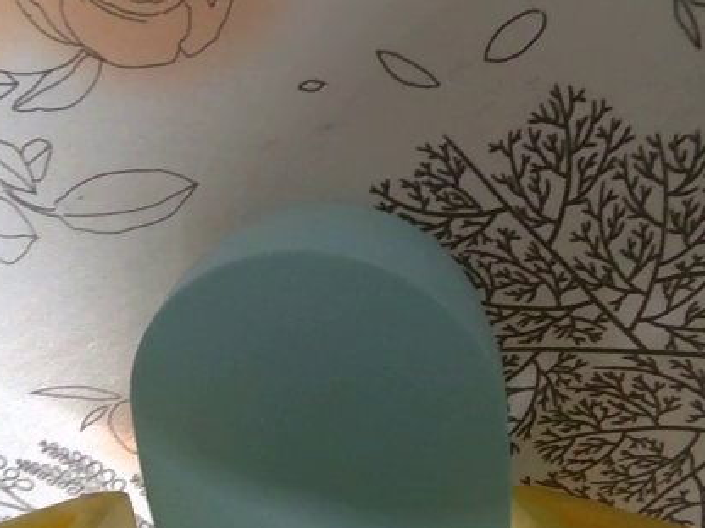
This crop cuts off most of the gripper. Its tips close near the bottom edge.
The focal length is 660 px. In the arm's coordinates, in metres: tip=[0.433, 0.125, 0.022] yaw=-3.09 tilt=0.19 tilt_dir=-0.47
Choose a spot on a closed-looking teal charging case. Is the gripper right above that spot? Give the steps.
Closed-looking teal charging case: at (319, 395)
Going straight down, the gripper lands at: (315, 520)
Offset right in the picture ≈ 0.003 m
Offset up in the picture ≈ 0.027 m
Picture right, in the arm's axes = (cos(yaw), sin(yaw)) = (cos(-3.09), sin(-3.09)) = (-0.999, -0.052)
Picture up, in the arm's axes = (-sin(yaw), cos(yaw)) = (0.052, -0.999)
Move = offset right × picture right + offset up × picture up = 0.003 × (-0.999, -0.052) + 0.027 × (0.052, -0.999) = (-0.002, -0.027) m
Goal = tip + move = (0.433, 0.125) + (-0.002, -0.027) = (0.431, 0.098) m
Distance to move = √((-0.002)² + (-0.027)²) = 0.027 m
Lined up (within 0.02 m)? 0.027 ≥ 0.02, so no
